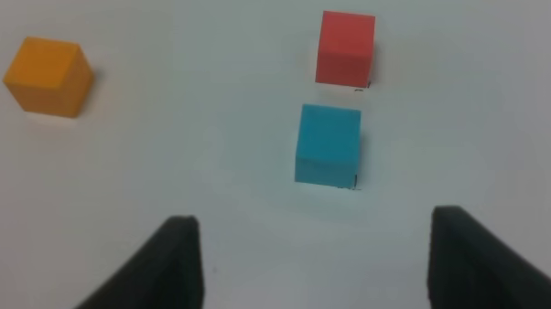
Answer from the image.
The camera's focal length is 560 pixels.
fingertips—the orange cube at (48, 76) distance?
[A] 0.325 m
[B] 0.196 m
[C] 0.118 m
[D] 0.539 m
A
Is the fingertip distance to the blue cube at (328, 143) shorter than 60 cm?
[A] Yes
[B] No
A
